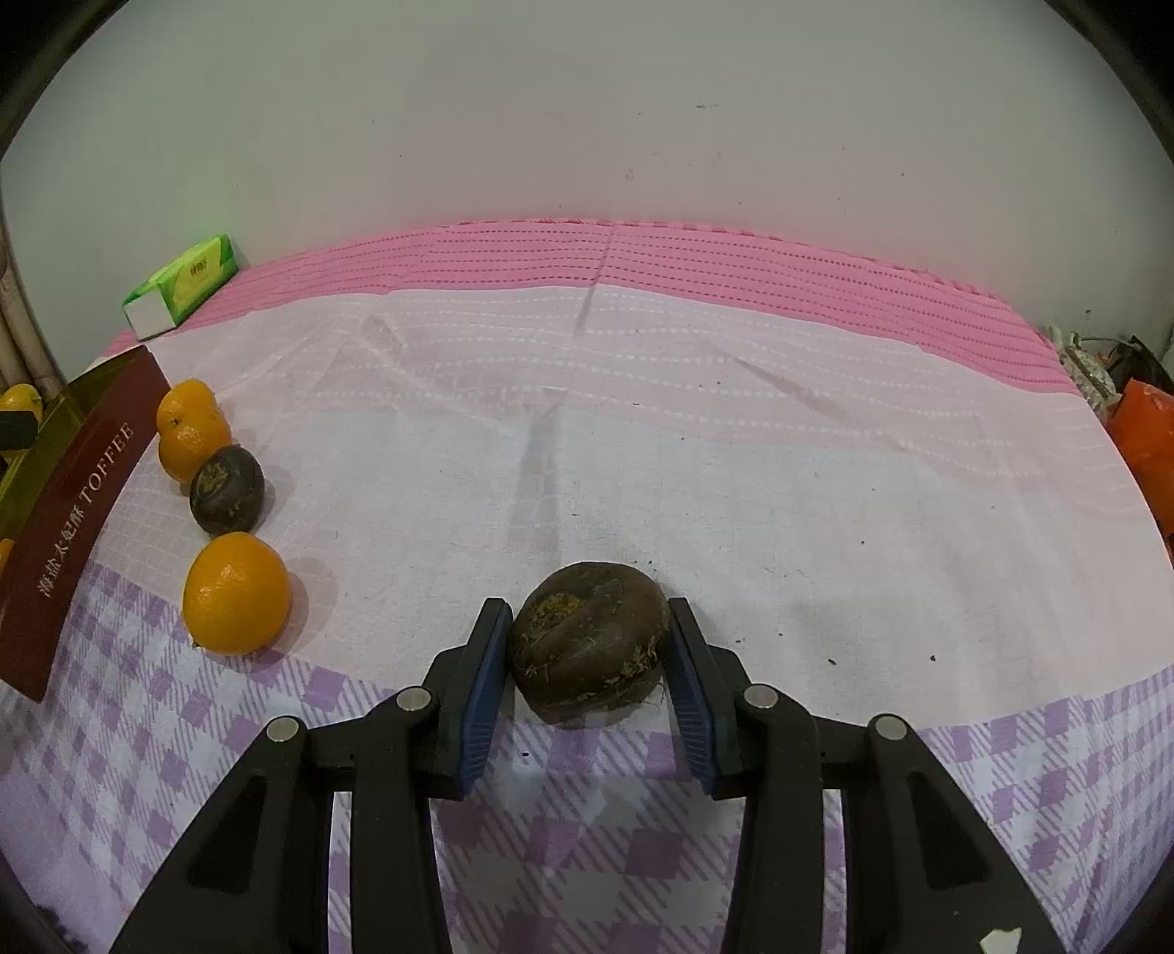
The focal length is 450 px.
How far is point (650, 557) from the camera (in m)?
0.135
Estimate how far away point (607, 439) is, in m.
0.167
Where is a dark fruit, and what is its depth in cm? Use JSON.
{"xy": [588, 634], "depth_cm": 9.2}
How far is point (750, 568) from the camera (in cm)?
13.2
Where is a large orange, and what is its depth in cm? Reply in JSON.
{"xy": [202, 398], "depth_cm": 16.7}
